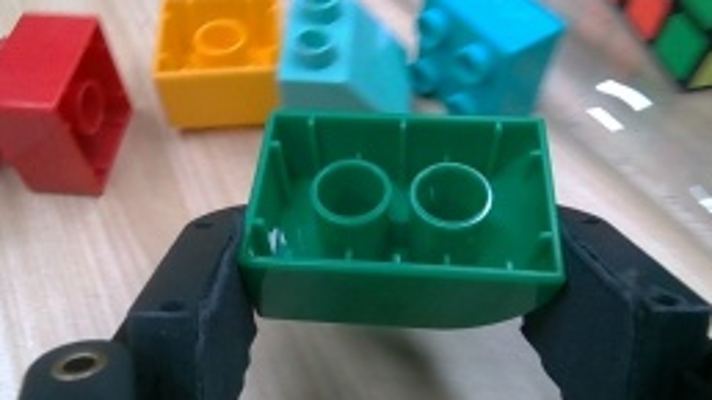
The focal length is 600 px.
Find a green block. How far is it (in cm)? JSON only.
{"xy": [437, 200], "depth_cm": 9.3}
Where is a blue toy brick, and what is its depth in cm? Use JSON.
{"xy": [489, 31], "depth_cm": 14.1}
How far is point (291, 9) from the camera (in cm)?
14.9
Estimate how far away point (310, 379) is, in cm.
12.5
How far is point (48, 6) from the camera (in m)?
0.20
